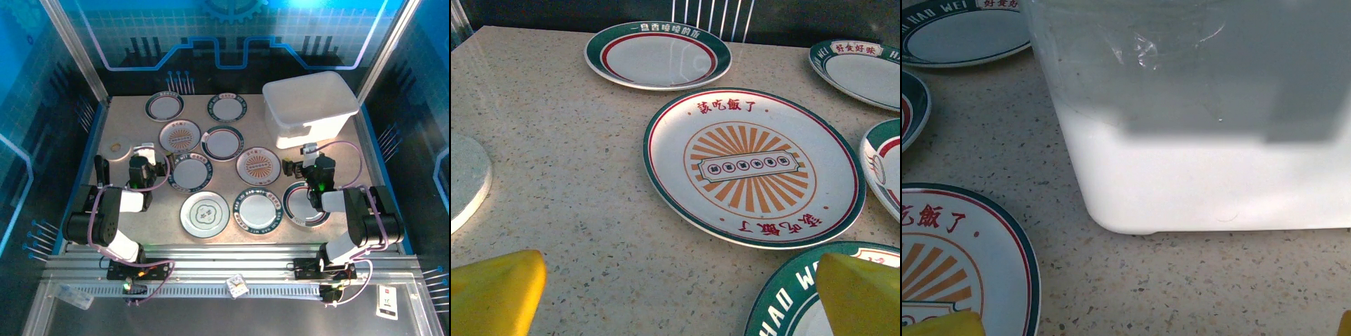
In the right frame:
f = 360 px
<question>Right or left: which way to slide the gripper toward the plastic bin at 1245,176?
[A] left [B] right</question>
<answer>B</answer>
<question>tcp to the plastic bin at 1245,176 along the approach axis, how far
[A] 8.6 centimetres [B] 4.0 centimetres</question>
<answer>A</answer>
